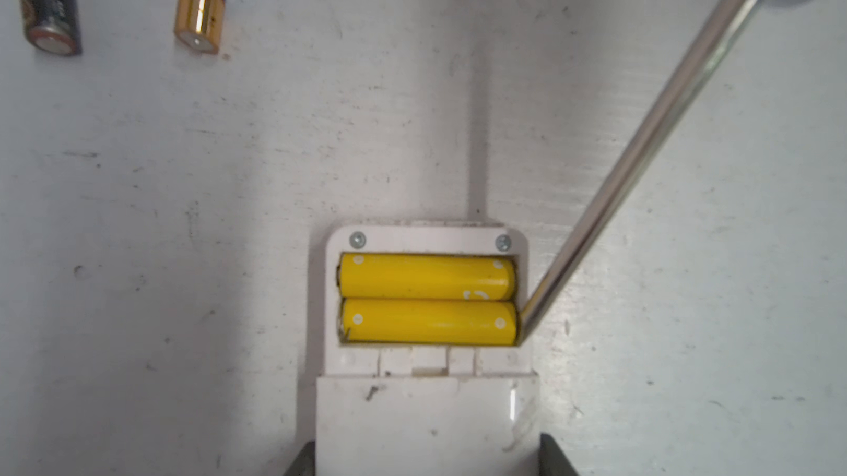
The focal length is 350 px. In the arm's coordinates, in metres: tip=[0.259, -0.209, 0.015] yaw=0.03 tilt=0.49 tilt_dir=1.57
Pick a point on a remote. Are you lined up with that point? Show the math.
Remote: pixel (423, 447)
Where the gripper would land: (412, 461)
Offset right in the image ≈ 0.001 m
Offset up in the image ≈ 0.012 m
Image right, in the arm's axes = (cos(yaw), sin(yaw)) = (cos(0.03), sin(0.03)) = (1.000, 0.030)
Image up, in the arm's axes = (-sin(yaw), cos(yaw)) = (-0.030, 1.000)
Move = offset right × image right + offset up × image up = 0.001 × (1.000, 0.030) + 0.012 × (-0.030, 1.000) = (0.001, 0.012) m
Goal = tip + move = (0.259, -0.209) + (0.001, 0.012) = (0.260, -0.197) m
Distance to move = √(0.001² + 0.012²) = 0.012 m
Lined up (within 0.02 m)? 0.012 < 0.02, so yes
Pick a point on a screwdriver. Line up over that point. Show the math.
Screwdriver: pixel (636, 149)
Where the gripper would land: (412, 461)
Offset right in the image ≈ 0.037 m
Offset up in the image ≈ 0.067 m
Image right, in the arm's axes = (cos(yaw), sin(yaw)) = (cos(0.03), sin(0.03)) = (1.000, 0.030)
Image up, in the arm's axes = (-sin(yaw), cos(yaw)) = (-0.030, 1.000)
Move = offset right × image right + offset up × image up = 0.037 × (1.000, 0.030) + 0.067 × (-0.030, 1.000) = (0.035, 0.068) m
Goal = tip + move = (0.259, -0.209) + (0.035, 0.068) = (0.294, -0.141) m
Distance to move = √(0.035² + 0.068²) = 0.076 m
Lined up before the move (within 0.02 m)? 0.076 ≥ 0.02, so no
